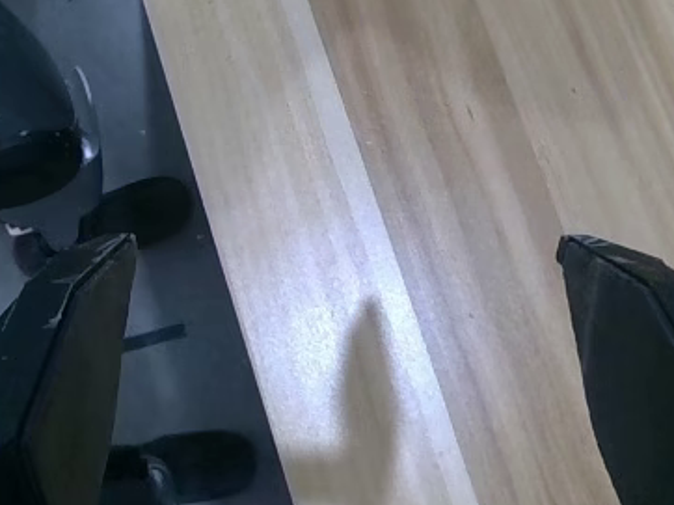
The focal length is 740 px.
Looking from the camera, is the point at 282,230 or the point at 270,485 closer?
the point at 282,230

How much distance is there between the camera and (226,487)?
29.42 inches

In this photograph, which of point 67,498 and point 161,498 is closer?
point 67,498

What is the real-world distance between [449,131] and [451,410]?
9.1 cm

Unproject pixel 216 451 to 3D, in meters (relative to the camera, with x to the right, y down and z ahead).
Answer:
(-0.121, 0.199, 0.745)

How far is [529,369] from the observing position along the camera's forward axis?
9.47 inches

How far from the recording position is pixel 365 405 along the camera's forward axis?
23.1 cm

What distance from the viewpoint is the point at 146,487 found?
443mm

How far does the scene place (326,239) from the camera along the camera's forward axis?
237 millimetres

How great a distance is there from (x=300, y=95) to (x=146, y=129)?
0.630 m

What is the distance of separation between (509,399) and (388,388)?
0.039 meters

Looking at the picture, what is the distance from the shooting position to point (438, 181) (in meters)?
0.246

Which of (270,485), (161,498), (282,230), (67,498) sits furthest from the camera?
(270,485)

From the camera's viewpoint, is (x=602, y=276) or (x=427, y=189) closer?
(x=602, y=276)

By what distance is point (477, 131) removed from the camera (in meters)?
0.250

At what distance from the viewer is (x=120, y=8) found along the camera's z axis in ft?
2.790

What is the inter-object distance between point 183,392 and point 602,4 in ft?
2.069

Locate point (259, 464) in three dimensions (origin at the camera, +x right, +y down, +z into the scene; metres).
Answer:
(-0.082, 0.223, 0.786)

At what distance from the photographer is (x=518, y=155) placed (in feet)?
0.824

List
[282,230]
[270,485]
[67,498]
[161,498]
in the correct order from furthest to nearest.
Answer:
[270,485], [161,498], [282,230], [67,498]

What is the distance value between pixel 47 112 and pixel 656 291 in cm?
41.4

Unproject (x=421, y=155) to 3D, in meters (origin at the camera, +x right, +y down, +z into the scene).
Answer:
(0.028, -0.032, 0.246)

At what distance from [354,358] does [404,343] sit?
17 millimetres
